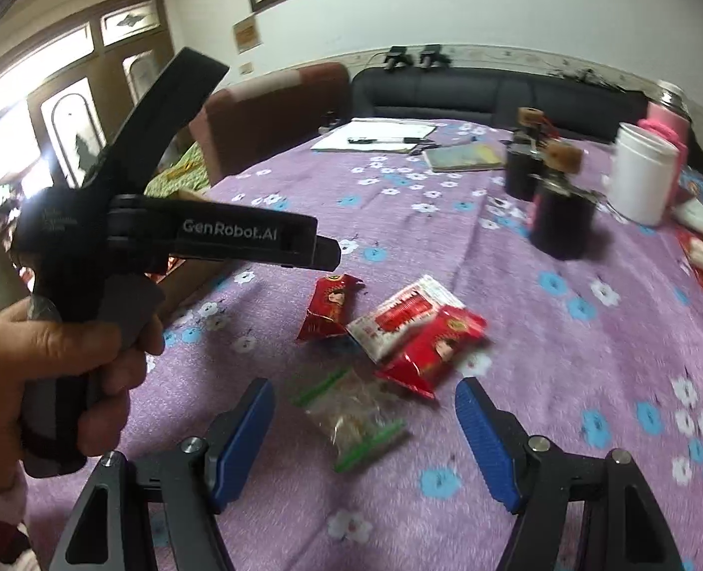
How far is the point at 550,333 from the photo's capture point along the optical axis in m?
0.168

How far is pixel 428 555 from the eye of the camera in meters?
0.094

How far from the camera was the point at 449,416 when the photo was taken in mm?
146

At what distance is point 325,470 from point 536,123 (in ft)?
1.395

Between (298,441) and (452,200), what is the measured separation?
0.273m

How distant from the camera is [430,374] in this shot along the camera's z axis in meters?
0.154

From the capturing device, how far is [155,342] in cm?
13.3

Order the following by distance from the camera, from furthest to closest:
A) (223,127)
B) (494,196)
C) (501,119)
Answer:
(223,127), (501,119), (494,196)

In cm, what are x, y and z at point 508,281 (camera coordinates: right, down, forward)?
(11.6, -0.4, 20.8)

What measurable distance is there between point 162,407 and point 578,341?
0.945 ft

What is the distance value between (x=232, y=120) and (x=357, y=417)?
1.415m

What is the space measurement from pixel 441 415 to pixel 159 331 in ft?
0.512

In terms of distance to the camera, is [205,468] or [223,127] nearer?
[205,468]

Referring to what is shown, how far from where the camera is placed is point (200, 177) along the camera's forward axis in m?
1.723

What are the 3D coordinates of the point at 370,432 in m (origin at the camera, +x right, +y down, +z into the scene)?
(0.009, 0.071, 0.136)

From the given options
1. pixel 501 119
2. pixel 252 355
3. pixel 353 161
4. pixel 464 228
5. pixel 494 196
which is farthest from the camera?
pixel 501 119

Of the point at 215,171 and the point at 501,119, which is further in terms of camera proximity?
the point at 215,171

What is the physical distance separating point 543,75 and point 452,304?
154.3 cm

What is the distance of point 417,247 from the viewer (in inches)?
9.99

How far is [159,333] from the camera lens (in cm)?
13.7

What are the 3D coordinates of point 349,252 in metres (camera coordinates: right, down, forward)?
(-0.002, -0.028, 0.266)

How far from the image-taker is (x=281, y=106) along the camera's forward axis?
1.330 meters

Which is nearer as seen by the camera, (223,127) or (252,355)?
(252,355)
